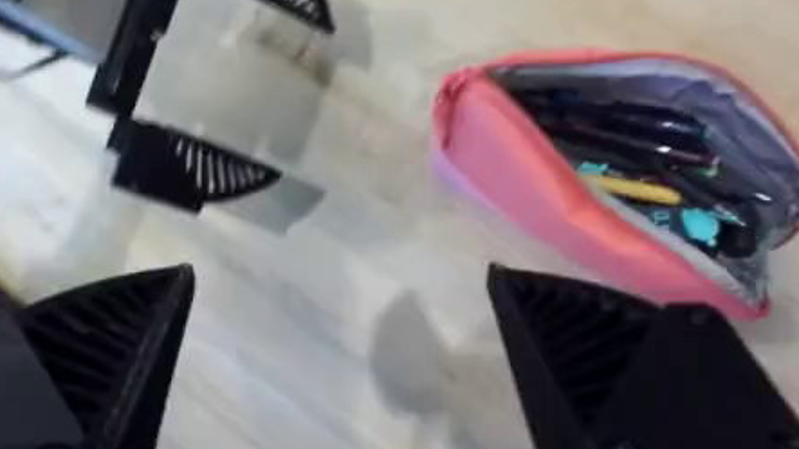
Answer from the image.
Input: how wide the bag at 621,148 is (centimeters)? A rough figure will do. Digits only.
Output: 13
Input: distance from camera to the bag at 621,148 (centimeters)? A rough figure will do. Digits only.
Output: 42
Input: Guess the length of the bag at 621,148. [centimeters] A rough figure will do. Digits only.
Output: 22
